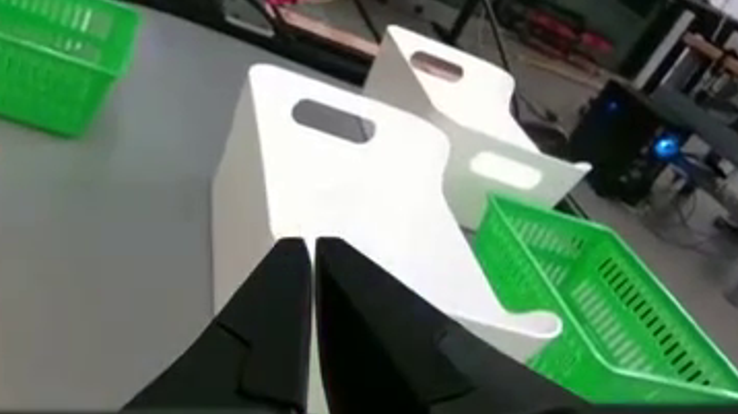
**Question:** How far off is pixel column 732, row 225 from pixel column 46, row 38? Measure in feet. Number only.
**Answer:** 12.5

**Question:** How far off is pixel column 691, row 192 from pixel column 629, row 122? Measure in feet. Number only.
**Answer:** 2.0

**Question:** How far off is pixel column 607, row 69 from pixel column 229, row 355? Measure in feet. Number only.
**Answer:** 17.0

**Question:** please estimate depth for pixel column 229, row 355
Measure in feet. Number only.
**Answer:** 0.2

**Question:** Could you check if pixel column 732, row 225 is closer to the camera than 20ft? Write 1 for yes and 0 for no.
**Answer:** 1

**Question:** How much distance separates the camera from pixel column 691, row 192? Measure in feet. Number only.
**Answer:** 12.5

